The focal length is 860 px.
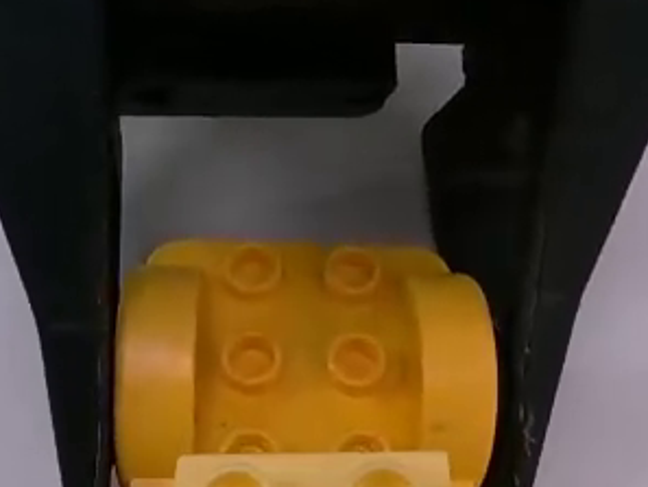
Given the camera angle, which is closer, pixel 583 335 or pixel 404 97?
pixel 583 335

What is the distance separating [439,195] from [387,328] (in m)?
0.05

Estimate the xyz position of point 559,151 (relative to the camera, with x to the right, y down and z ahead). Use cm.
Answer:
(3.2, -1.2, 12.1)

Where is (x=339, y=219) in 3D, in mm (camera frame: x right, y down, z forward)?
(3, -4, 175)

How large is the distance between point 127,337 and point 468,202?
0.218ft

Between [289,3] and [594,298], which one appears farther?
[594,298]

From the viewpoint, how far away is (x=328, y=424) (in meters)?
0.12

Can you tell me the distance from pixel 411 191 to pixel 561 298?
5.9cm

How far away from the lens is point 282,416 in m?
0.12

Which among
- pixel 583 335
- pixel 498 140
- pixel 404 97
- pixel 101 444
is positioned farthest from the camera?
pixel 404 97

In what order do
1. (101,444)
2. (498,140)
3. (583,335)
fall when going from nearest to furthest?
1. (101,444)
2. (498,140)
3. (583,335)

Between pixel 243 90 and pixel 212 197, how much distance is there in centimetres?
3.3

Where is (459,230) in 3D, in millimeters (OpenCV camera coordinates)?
(25, -2, 159)

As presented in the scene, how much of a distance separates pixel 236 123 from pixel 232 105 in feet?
0.11

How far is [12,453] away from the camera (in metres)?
0.15

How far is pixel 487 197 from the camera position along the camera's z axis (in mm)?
144

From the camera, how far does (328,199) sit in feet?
0.58

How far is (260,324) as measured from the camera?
13.1 cm

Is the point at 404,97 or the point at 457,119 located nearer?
the point at 457,119

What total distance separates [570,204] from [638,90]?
0.02 m

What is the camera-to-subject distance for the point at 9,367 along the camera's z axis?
0.15 meters

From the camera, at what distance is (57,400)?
0.12 metres

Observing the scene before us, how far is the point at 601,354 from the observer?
0.16 meters
